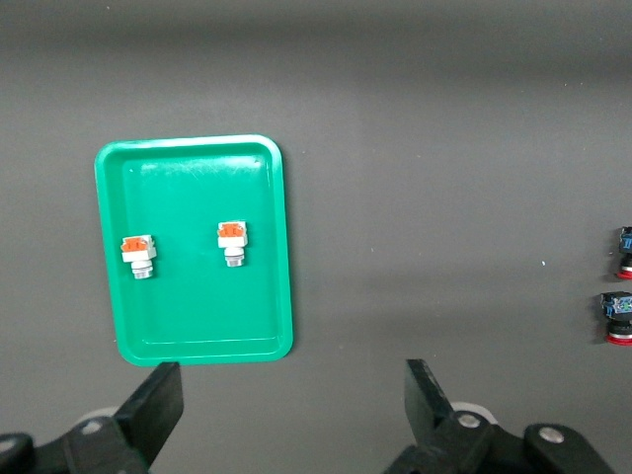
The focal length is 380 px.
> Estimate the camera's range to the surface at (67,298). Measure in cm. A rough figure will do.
59 centimeters or so.
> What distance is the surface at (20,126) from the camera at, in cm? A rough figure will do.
It's about 55 centimeters away.
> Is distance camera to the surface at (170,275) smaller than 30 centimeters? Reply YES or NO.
NO.
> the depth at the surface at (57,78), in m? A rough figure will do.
Somewhere near 0.54 meters.
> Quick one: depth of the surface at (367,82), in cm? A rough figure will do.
Estimated at 54 centimeters.
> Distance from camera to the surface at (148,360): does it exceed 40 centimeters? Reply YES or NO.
YES.
